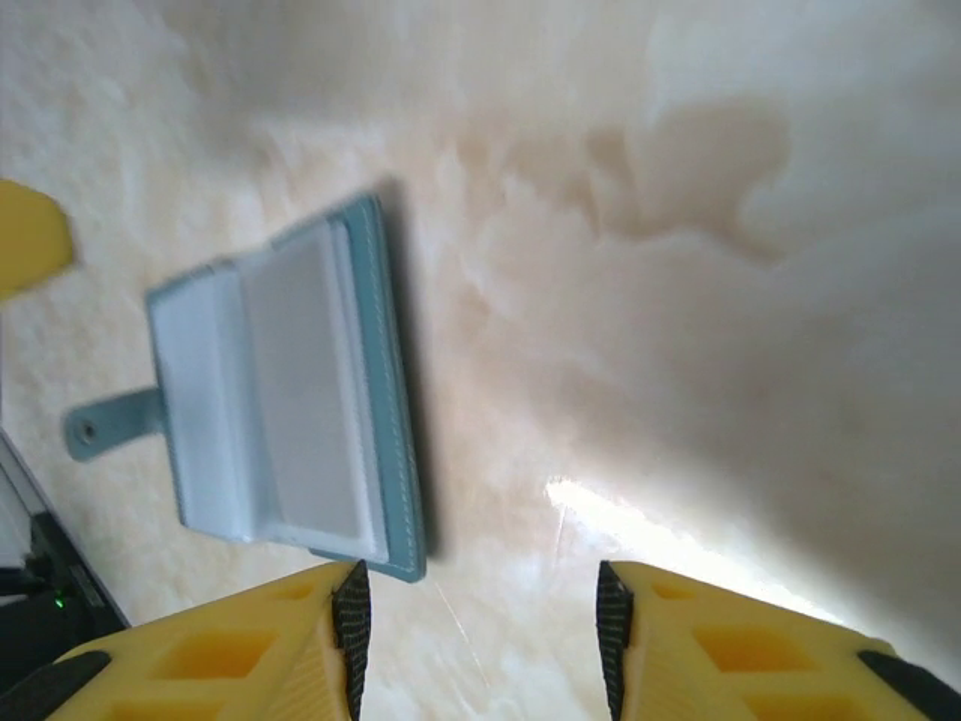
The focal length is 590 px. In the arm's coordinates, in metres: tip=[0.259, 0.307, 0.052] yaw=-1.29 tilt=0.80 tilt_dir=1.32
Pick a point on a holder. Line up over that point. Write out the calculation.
Holder: at (295, 406)
Going straight down, the gripper lands at: (618, 519)
Gap right in the picture ≈ -0.106 m
Gap up in the picture ≈ 0.016 m
Picture right, in the arm's axes = (cos(yaw), sin(yaw)) = (cos(-1.29), sin(-1.29)) = (0.277, -0.961)
Picture up, in the arm's axes = (-sin(yaw), cos(yaw)) = (0.961, 0.277)
Move = gap right · picture right + gap up · picture up = -0.106 · (0.277, -0.961) + 0.016 · (0.961, 0.277) = (-0.014, 0.106) m
Target = tip + move = (0.259, 0.307) + (-0.014, 0.106) = (0.245, 0.413) m
Distance to move = √((-0.014)² + 0.106²) = 0.107 m
Lined up to begin with (within 0.02 m)? 0.107 ≥ 0.02, so no
